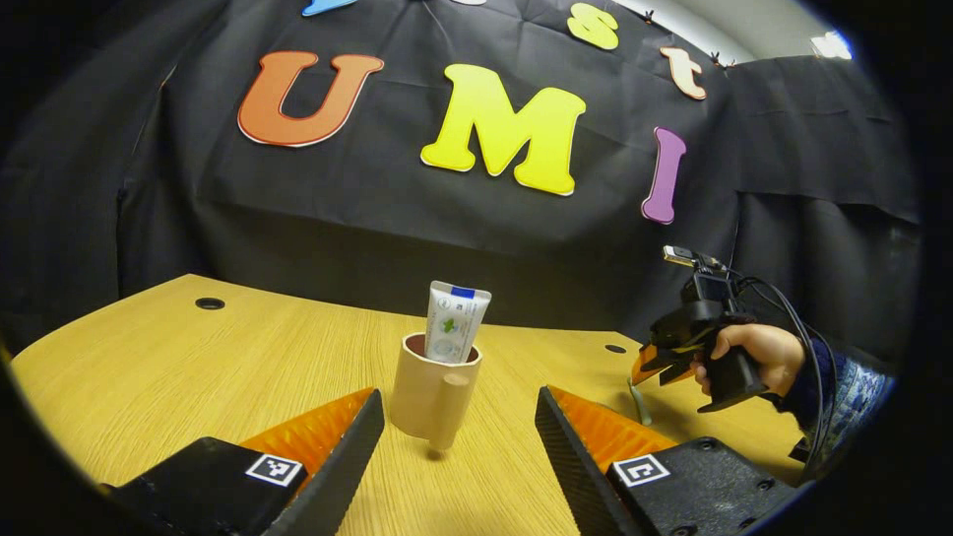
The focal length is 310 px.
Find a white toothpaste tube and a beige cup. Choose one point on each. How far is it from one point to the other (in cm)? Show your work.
White toothpaste tube: at (458, 304), depth ~ 24.0 cm
Beige cup: at (432, 390), depth ~ 24.4 cm
Offset in the image plane ~ 8.7 cm
Depth offset = 24.4 - 24.0 = 0.4 cm
Straight-line distance = sqrt(offset in the image plane**2 + depth offset**2) = sqrt(8.7**2 + 0.4**2) = 8.7 cm
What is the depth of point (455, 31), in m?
0.568
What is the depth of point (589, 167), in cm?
66.9
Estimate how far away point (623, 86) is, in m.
0.676
